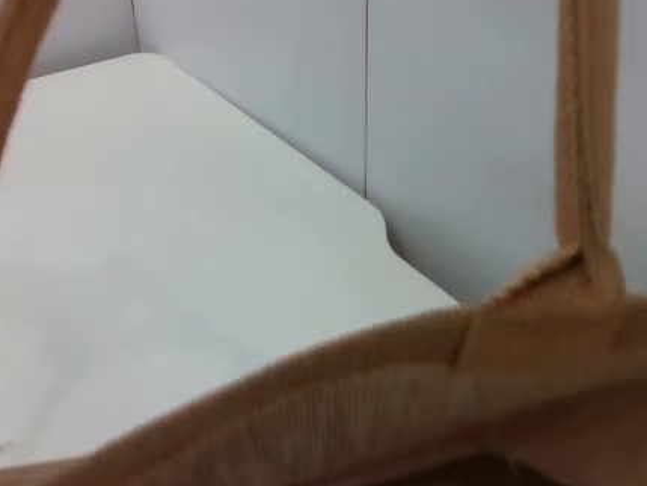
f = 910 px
**Question:** If I'm looking through this camera, how far away is pixel column 166, row 132? No need to be exact. Reply in plain English.
**Answer:** Looks like 78 cm.

**Question:** Measure how far pixel column 171, row 343 and pixel column 59, row 373 are from each other. No need to be exact. Reply in plain English.
**Answer:** Straight line: 7 cm.

**Question:** Pixel column 59, row 373 — depth? No need to be exact. Reply in plain English.
**Answer:** Pixel column 59, row 373 sits about 52 cm away.

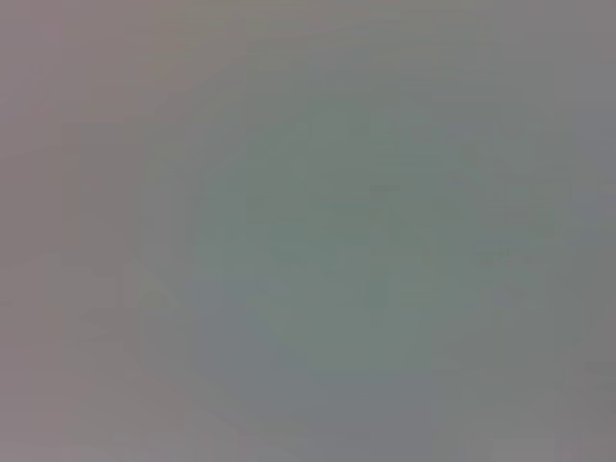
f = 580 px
**Question:** If I'm looking through this camera, how far away is pixel column 50, row 137? No need to be exact. Reply in plain English.
**Answer:** Looks like 27 cm.

**Question:** Measure how far pixel column 295, row 121 and pixel column 50, row 137 are from each other. No need to be exact. Reply in plain English.
**Answer:** Straight line: 11 cm.

**Question:** Pixel column 439, row 191 — depth? No need to be exact. Reply in plain English.
**Answer:** Pixel column 439, row 191 sits about 29 cm away.

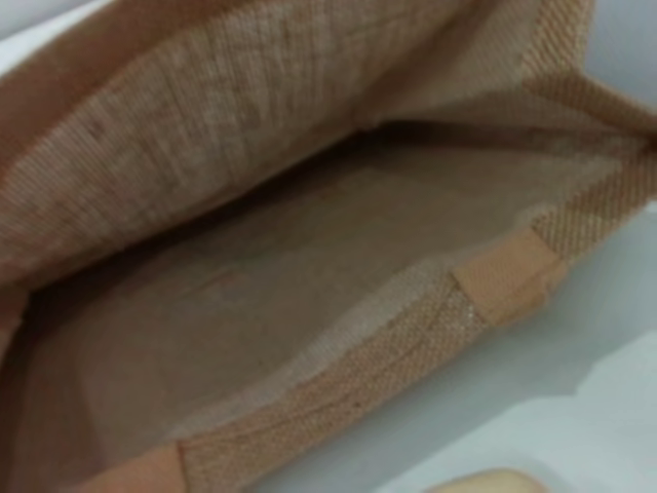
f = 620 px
**Question:** If I'm looking through this camera, how far away is pixel column 536, row 403? No need to be exact. Reply in plain English.
**Answer:** Looks like 26 cm.

**Question:** Measure how far pixel column 522, row 385 and pixel column 642, row 288 are from each other. No need to be exact. Reply in plain English.
**Answer:** Straight line: 8 cm.

**Question:** Pixel column 642, row 288 — depth? No need to be exact. Reply in plain English.
**Answer:** Pixel column 642, row 288 sits about 29 cm away.

